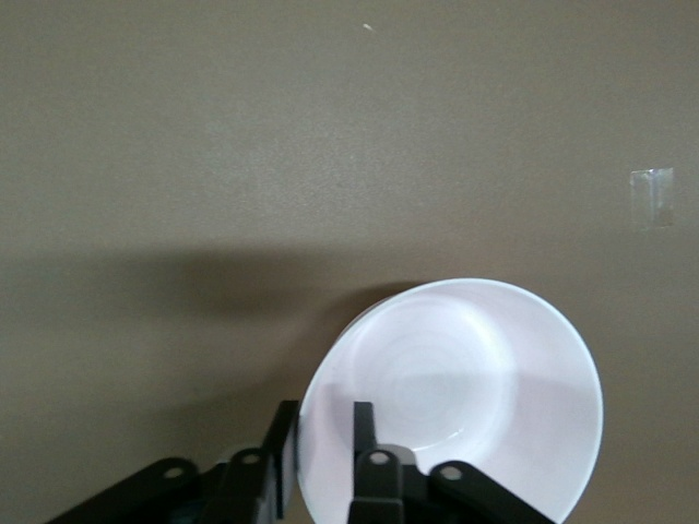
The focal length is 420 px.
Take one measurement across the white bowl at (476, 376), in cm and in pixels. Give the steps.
True span ≈ 10.7 cm
Edges: (302, 401), (600, 400)
Span in the image = √((600 - 302)² + (401 - 400)²) = 298 px
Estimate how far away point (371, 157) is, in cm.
17.8
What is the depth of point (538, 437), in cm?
16.6
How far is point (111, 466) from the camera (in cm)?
17.4
